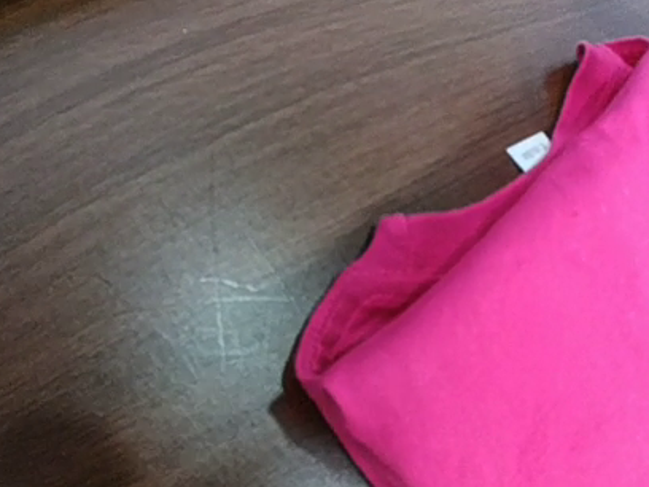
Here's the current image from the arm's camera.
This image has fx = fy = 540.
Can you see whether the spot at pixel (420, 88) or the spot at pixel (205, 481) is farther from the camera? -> Looks like the spot at pixel (420, 88).
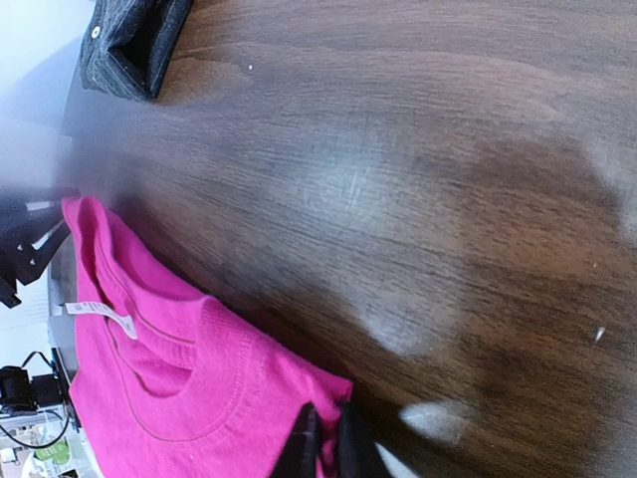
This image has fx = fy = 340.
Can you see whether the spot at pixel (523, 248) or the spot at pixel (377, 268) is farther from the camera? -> Looks like the spot at pixel (377, 268).
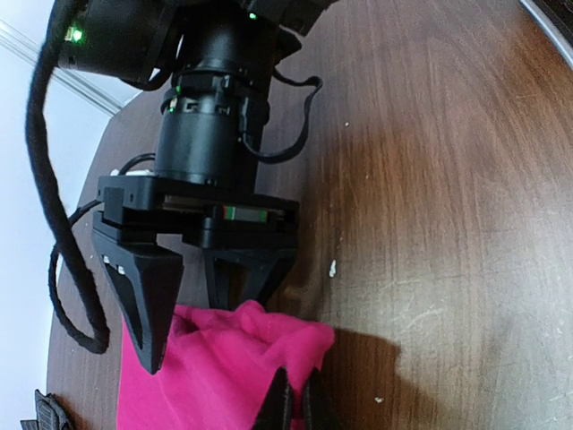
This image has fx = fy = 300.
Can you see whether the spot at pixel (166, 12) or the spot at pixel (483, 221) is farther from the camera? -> Looks like the spot at pixel (483, 221).
